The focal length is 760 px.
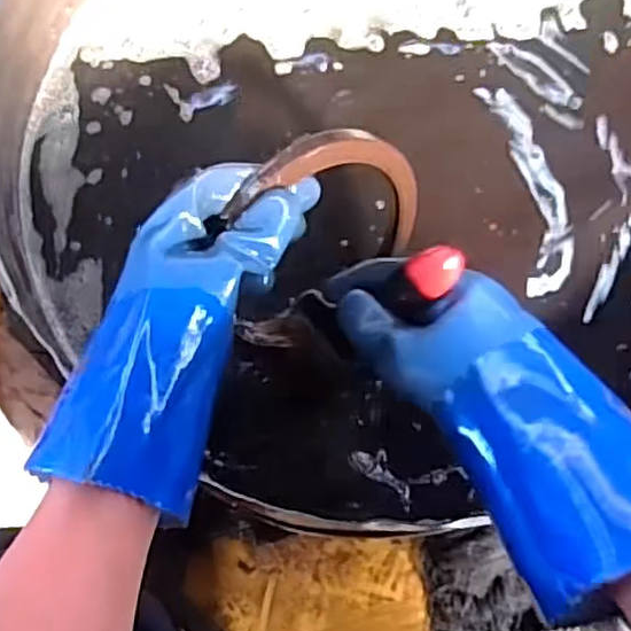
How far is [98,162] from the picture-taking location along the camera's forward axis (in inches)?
22.60

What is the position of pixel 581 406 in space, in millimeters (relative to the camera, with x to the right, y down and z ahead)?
(121, 44, 367)

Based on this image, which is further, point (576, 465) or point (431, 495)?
point (431, 495)

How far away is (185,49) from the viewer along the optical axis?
0.604 meters

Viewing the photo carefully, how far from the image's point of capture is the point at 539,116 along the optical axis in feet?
2.006

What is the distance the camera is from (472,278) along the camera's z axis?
1.353 ft

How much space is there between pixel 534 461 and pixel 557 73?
0.376 m

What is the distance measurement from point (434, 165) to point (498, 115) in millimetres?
68

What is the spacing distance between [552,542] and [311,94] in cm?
38.3

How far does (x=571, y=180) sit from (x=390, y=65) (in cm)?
16.1

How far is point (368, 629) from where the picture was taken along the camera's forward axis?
30.53 inches

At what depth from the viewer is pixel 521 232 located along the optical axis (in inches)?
22.75

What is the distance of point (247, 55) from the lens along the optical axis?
60.8 centimetres

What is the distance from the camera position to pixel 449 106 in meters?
0.601

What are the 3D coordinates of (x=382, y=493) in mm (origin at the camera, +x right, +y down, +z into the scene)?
(44, 126, 527)

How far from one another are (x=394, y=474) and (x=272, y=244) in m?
0.203

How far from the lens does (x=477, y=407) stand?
1.236ft

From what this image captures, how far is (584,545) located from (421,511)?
204 mm

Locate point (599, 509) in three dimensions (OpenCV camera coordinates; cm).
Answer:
(11.7, 8.3, 32.9)
